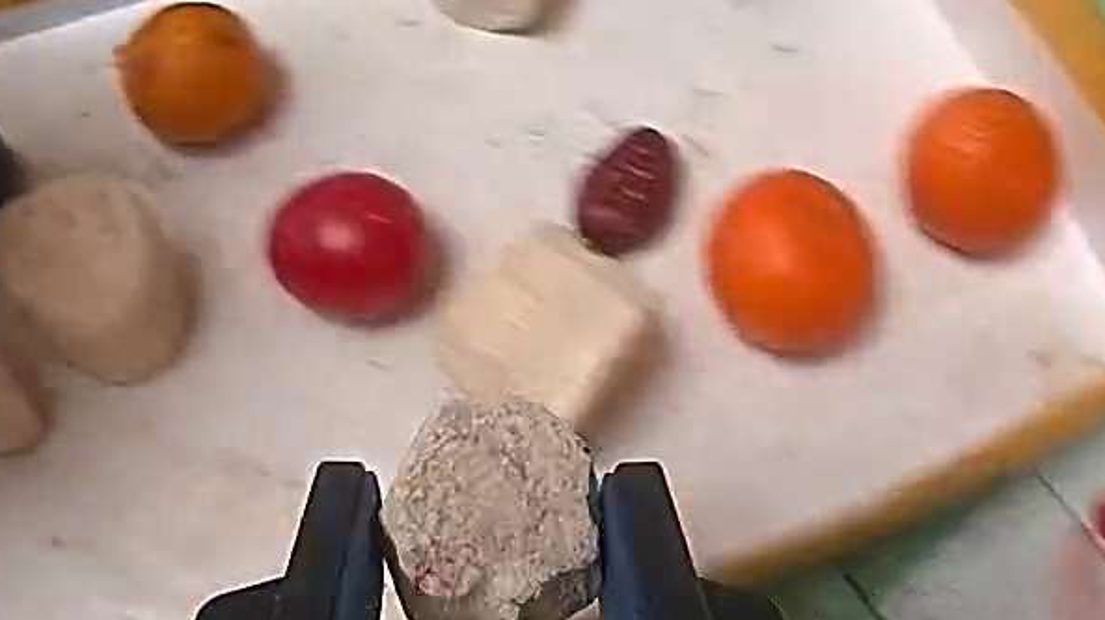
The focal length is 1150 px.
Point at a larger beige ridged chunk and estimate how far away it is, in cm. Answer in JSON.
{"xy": [86, 256], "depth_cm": 20.8}
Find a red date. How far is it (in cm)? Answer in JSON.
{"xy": [634, 179], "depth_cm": 23.5}
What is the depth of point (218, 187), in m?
0.252
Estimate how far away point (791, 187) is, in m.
0.215
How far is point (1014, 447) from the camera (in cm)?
17.1
